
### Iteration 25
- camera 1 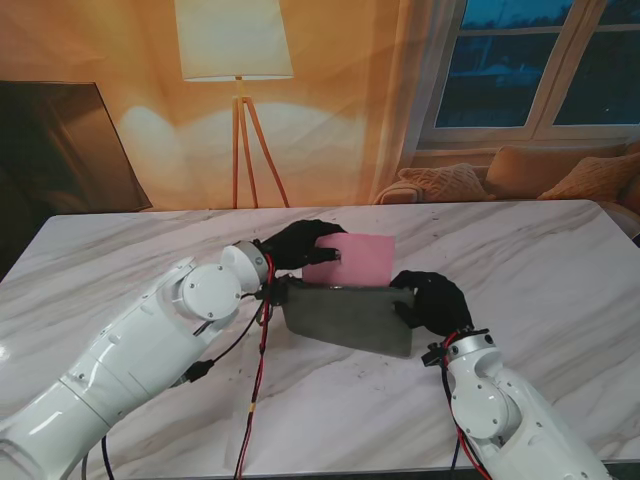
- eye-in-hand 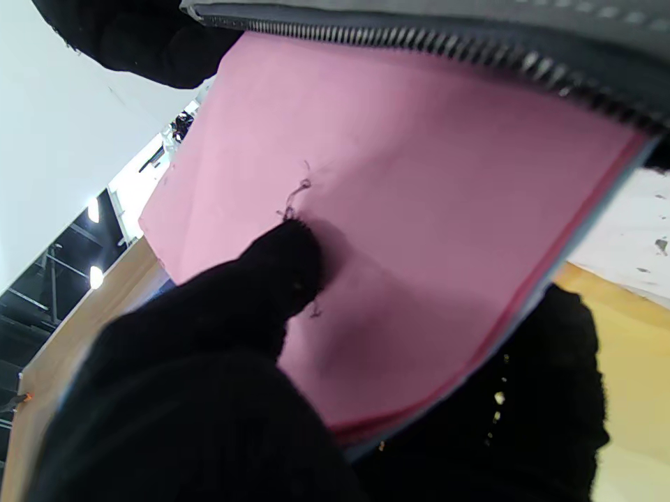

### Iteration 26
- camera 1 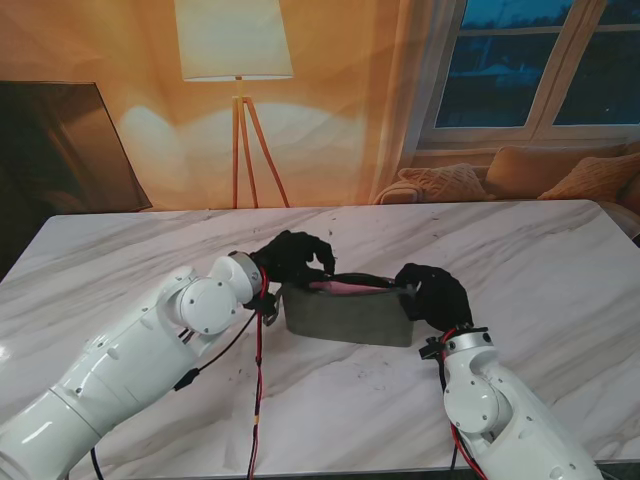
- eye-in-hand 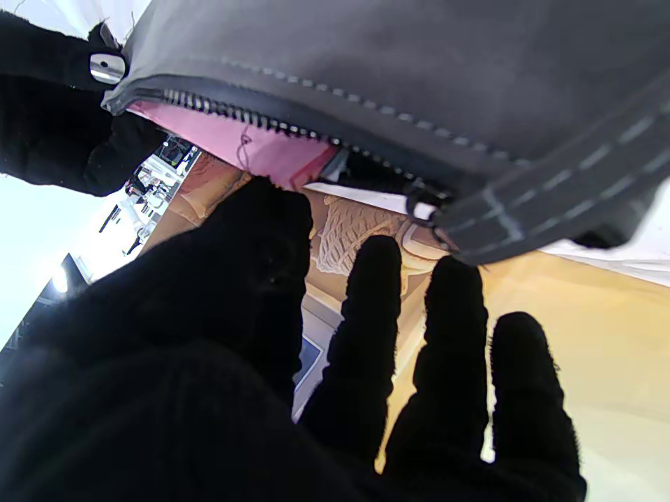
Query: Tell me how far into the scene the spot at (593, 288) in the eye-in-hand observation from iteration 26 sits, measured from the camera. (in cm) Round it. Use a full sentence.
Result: The camera sees the spot at (593, 288) in the eye-in-hand observation from iteration 26 at a depth of 44 centimetres.
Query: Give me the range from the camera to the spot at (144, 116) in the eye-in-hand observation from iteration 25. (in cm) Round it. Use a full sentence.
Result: In camera coordinates, the spot at (144, 116) in the eye-in-hand observation from iteration 25 has a depth of 106 centimetres.
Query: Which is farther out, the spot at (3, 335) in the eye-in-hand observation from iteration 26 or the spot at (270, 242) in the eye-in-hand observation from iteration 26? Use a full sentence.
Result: Measured from the camera, the farther of the spot at (3, 335) in the eye-in-hand observation from iteration 26 and the spot at (270, 242) in the eye-in-hand observation from iteration 26 is the spot at (3, 335) in the eye-in-hand observation from iteration 26.
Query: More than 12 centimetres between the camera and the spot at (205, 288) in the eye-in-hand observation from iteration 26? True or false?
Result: False.
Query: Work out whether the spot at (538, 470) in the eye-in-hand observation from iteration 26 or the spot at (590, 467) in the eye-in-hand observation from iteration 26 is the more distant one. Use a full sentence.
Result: Given the spot at (538, 470) in the eye-in-hand observation from iteration 26 and the spot at (590, 467) in the eye-in-hand observation from iteration 26, the farther one from the lens is the spot at (590, 467) in the eye-in-hand observation from iteration 26.
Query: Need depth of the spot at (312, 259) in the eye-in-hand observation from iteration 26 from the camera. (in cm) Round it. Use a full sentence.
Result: Along the camera's viewing axis, the spot at (312, 259) in the eye-in-hand observation from iteration 26 is 70 centimetres out.
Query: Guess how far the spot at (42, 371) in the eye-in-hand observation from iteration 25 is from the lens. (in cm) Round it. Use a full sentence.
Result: The picture puts the spot at (42, 371) in the eye-in-hand observation from iteration 25 at a depth of 96 centimetres.
